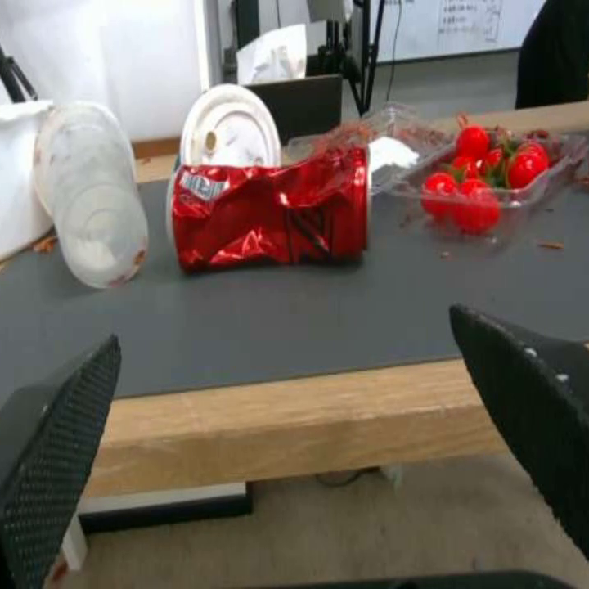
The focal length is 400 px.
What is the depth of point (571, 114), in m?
0.67
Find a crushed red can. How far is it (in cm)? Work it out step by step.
Position in the image: (297, 213)
Edges: (167, 216), (367, 203)
Span in pixels = √((367 - 167)² + (216 - 203)²) = 200 px
Actual span ≈ 12.8 cm
Distance = focal length × actual span / span in pixels = 400 × 12.8 / 200 = 25.6 cm
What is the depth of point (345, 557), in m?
0.97
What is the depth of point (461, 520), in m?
1.02
